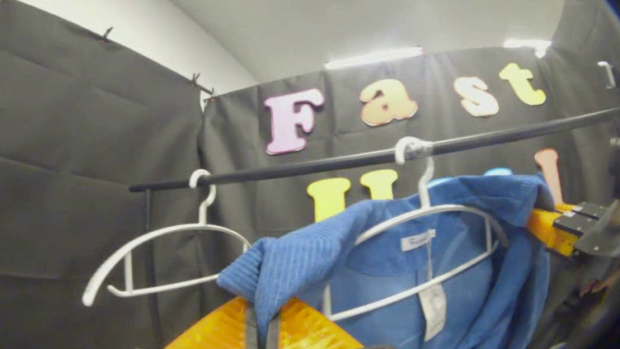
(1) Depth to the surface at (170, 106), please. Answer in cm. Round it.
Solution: 107
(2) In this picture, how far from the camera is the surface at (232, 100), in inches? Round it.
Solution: 49
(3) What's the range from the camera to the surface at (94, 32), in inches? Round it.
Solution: 27
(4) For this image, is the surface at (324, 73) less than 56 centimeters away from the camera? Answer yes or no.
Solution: no
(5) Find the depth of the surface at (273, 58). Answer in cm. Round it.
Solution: 242
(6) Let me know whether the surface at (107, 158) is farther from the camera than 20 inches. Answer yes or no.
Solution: yes
